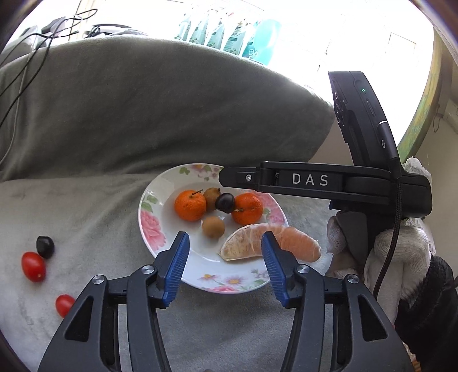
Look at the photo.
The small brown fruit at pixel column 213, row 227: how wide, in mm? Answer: 26 mm.
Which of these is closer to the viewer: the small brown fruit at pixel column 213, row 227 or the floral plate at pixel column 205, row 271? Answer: The floral plate.
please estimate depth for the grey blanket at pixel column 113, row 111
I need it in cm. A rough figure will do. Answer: 19 cm.
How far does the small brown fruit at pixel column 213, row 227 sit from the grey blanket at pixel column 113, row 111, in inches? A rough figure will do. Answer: 8 in.
